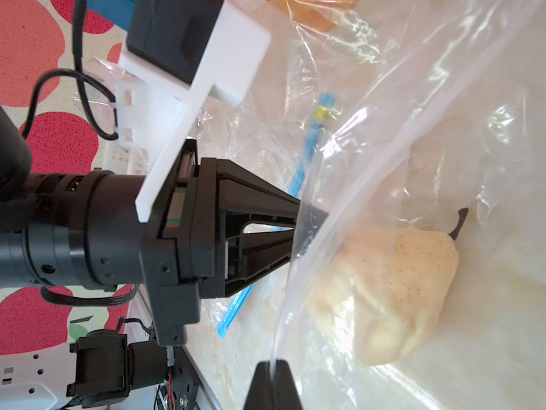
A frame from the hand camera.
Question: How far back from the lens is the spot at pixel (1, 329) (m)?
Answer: 0.572 metres.

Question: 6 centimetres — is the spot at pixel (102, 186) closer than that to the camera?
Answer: No.

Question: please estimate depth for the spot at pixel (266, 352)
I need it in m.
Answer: 0.292 metres.

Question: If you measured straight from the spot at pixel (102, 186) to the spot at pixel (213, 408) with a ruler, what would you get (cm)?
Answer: 33.4 centimetres.

